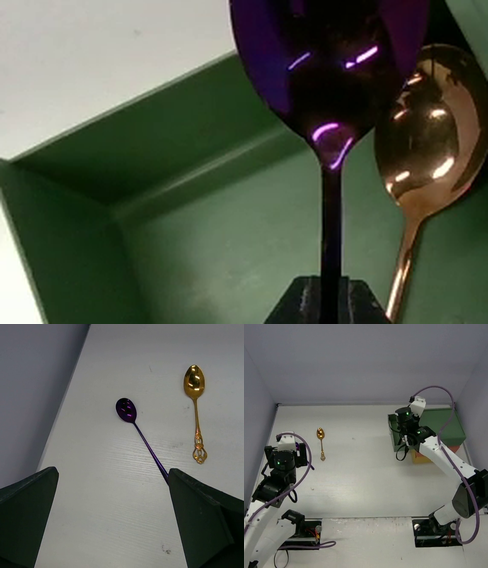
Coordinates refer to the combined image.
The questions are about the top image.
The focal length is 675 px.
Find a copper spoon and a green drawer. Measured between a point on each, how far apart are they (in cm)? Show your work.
Copper spoon: at (436, 144), depth ~ 20.1 cm
Green drawer: at (200, 257), depth ~ 24.3 cm
Gap in the image plane ~ 8.7 cm
Depth gap = 24.3 - 20.1 = 4.2 cm
Straight-line distance = sqrt(gap in the image plane**2 + depth gap**2) = sqrt(8.7**2 + 4.2**2) = 9.7 cm
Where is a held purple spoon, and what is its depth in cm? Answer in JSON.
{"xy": [330, 0], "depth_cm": 12.6}
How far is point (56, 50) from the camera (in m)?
0.43
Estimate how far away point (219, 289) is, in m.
0.24
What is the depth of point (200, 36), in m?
0.42
